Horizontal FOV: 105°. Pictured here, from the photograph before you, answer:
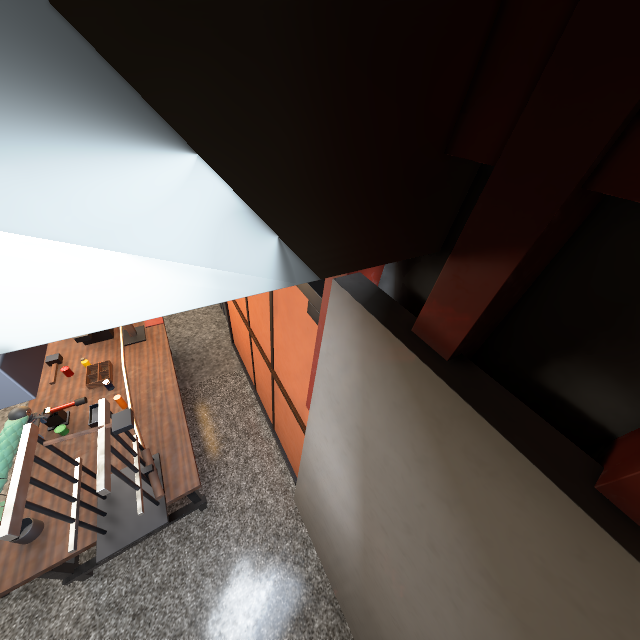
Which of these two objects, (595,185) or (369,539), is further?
(369,539)

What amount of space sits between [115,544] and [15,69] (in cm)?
221.0

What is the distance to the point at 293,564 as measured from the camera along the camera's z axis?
2090mm

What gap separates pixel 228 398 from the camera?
3.140 meters

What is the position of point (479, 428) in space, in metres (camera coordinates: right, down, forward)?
(0.274, 0.187, 0.420)

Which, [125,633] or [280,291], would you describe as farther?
[125,633]

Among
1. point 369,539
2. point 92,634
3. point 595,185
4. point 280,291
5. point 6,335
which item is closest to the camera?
point 6,335

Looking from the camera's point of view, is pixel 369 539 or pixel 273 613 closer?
pixel 369 539

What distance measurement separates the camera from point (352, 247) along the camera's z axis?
43.6cm

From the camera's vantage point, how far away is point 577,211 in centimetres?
34.2

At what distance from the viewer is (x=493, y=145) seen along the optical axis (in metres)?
0.353

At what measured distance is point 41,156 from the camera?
19.3cm

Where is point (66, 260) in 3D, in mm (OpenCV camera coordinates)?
(-250, -59, 241)

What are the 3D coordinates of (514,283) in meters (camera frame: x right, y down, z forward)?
(0.319, -0.060, 0.400)

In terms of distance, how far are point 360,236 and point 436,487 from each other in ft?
1.886

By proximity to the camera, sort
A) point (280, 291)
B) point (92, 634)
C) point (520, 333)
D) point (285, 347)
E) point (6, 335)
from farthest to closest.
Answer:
point (92, 634) → point (285, 347) → point (280, 291) → point (520, 333) → point (6, 335)

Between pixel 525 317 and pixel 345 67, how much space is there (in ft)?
1.704

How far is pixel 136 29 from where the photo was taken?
18.0 centimetres

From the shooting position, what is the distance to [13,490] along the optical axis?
3.192 feet

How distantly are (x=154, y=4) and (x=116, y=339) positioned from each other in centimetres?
317.9

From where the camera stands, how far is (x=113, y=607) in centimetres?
181.2

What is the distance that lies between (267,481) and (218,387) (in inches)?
52.26

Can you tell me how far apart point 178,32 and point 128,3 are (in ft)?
0.101
